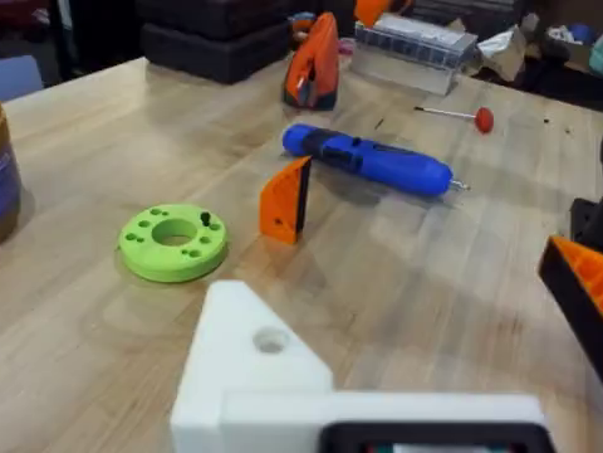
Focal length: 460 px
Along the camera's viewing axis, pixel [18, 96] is 56.3 inches out.
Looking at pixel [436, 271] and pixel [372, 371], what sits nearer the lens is pixel [372, 371].
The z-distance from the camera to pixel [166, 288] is 14.9 inches.
